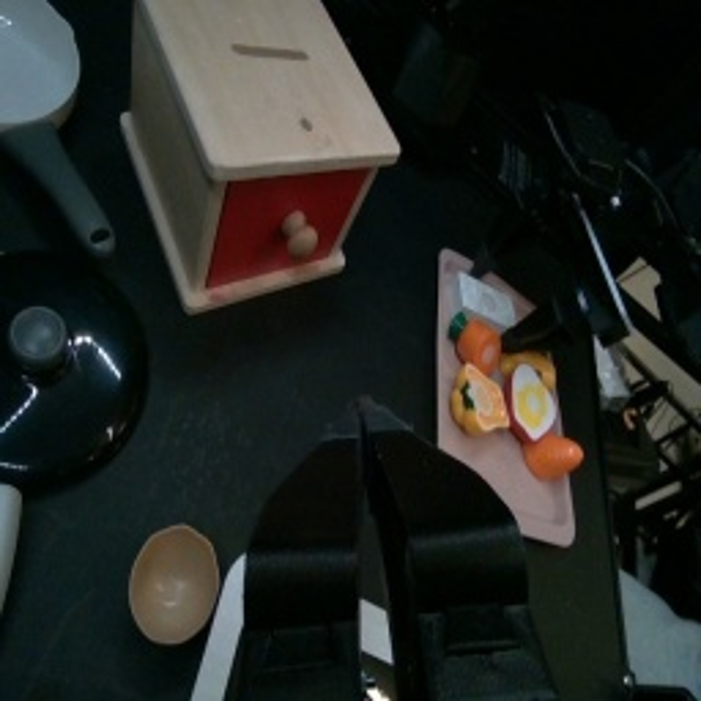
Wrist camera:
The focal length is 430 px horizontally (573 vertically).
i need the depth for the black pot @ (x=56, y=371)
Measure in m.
0.226m.
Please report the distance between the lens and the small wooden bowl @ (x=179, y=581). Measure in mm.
219mm.
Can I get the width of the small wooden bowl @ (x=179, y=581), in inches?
1.6in.
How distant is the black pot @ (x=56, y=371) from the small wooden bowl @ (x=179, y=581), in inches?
4.2in.
